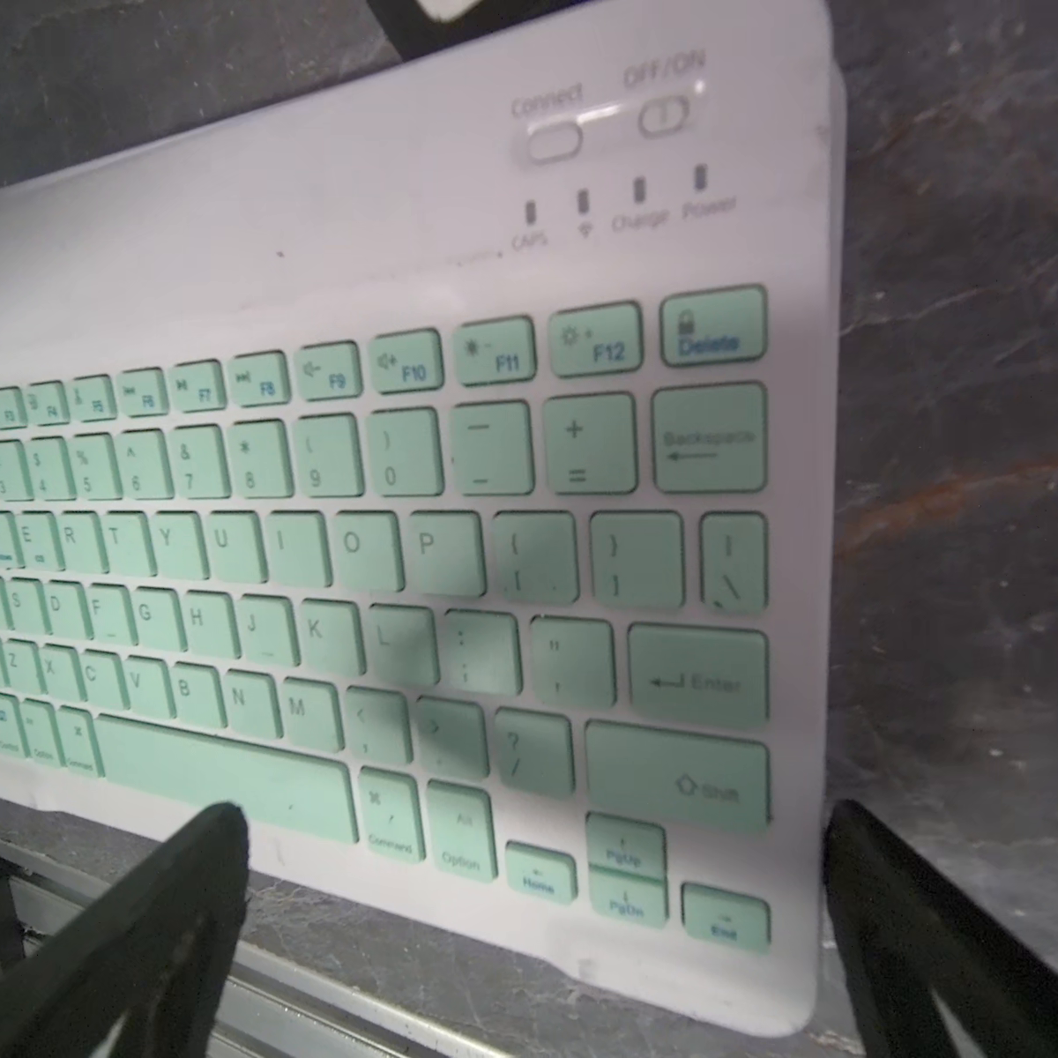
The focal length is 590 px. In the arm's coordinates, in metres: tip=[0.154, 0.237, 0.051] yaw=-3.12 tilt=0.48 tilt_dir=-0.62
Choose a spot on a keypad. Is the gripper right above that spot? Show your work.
Keypad: pixel (343, 548)
Spot straight below the gripper: (570, 795)
Offset right in the image: about -0.048 m
Offset up in the image: about 0.039 m
Image right, in the arm's axes = (cos(yaw), sin(yaw)) = (cos(-3.12), sin(-3.12)) = (-1.000, -0.022)
Image up, in the arm's axes = (-sin(yaw), cos(yaw)) = (0.022, -1.000)
Move = offset right * image right + offset up * image up = -0.048 * (-1.000, -0.022) + 0.039 * (0.022, -1.000) = (0.049, -0.038) m
New position = tip + move = (0.154, 0.237) + (0.049, -0.038) = (0.203, 0.199) m
Length of the move = sqrt(0.049^2 + (-0.038)^2) = 0.062 m
Lined up (within 0.02 m)? 0.062 >= 0.02, so no
